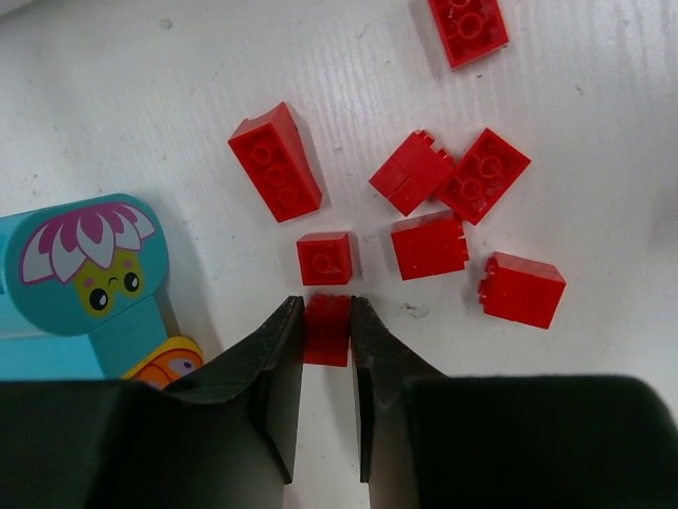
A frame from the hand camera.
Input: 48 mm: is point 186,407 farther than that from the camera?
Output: No
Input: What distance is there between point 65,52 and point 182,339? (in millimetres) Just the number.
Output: 114
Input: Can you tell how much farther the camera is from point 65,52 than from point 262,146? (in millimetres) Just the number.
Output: 25
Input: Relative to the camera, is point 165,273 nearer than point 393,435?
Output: No
